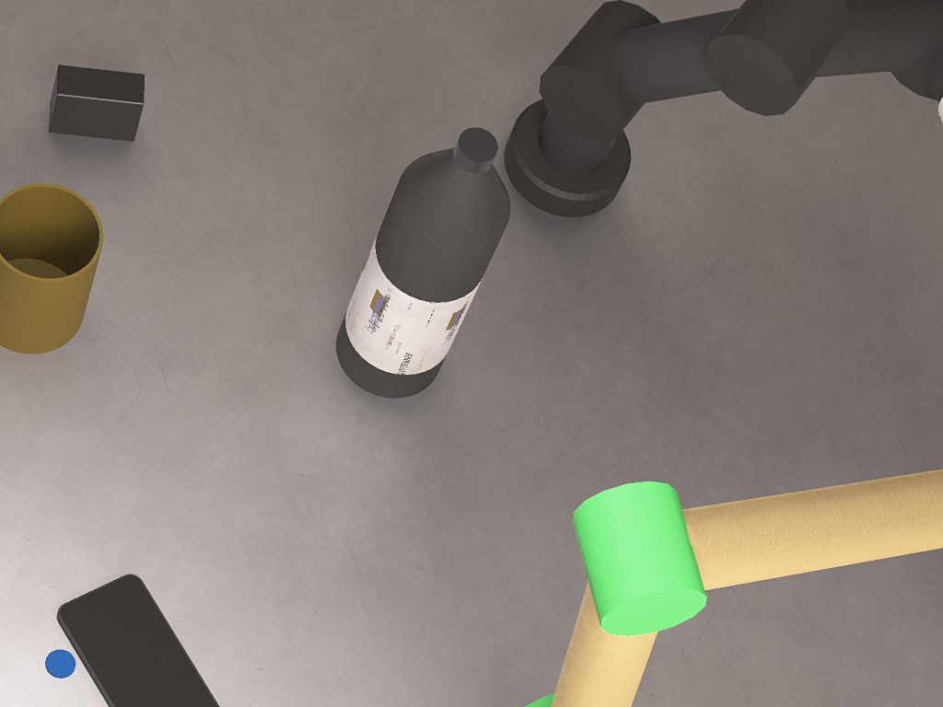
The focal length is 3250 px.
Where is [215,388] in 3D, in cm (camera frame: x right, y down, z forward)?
(-20.3, 2.8, 258.2)

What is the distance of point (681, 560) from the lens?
6.459 ft

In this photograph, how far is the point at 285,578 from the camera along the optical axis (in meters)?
2.515

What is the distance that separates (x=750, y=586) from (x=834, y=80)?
518mm

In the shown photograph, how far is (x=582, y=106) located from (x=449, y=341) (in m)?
0.224

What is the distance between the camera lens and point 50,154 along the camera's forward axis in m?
2.653

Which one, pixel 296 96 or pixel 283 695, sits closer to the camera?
pixel 283 695

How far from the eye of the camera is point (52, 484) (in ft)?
8.226

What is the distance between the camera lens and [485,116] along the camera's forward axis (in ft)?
9.099

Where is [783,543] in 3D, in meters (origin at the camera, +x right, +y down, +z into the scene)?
(0.196, 0.119, 2.042)

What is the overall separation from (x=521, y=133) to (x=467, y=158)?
36.8 centimetres

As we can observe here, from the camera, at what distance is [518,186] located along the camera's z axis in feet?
8.968

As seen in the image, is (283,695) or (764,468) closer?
(283,695)

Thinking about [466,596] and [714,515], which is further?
[466,596]

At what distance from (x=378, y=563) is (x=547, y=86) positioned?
41.3 cm

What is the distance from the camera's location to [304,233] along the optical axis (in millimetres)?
2673

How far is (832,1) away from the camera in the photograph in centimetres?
248.7
